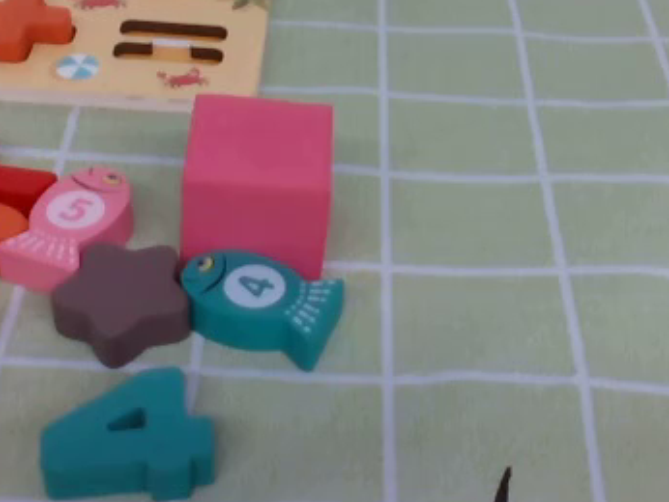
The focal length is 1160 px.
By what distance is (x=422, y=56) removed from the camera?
0.41 m

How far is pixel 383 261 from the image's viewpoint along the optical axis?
329mm

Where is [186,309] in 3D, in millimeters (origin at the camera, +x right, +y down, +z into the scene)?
(-37, 15, 296)

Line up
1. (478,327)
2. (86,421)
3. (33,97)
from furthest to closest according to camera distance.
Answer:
(33,97)
(478,327)
(86,421)

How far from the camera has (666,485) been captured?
28.2cm

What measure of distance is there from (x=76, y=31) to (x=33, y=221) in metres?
0.10

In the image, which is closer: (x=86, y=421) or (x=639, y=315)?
(x=86, y=421)

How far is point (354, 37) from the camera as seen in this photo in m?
0.41

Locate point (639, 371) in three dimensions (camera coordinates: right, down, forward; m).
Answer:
(0.079, 0.031, 0.307)

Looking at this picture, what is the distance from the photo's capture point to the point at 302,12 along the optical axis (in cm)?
42.2

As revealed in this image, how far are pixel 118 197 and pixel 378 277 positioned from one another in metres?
0.07

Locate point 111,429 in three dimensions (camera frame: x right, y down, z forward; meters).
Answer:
(-0.051, 0.040, 0.267)

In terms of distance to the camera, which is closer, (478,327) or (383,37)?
(478,327)

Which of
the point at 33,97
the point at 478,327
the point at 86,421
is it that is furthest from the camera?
the point at 33,97

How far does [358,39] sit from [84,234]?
5.72 inches

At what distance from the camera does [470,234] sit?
340 millimetres

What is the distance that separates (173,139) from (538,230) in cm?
11.5

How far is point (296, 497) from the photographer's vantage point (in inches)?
10.64

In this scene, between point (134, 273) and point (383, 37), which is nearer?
point (134, 273)

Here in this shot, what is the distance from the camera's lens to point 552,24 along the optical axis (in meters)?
0.43

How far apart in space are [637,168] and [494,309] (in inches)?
3.33

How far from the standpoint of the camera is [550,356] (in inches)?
12.14

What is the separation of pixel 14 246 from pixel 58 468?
2.81 inches
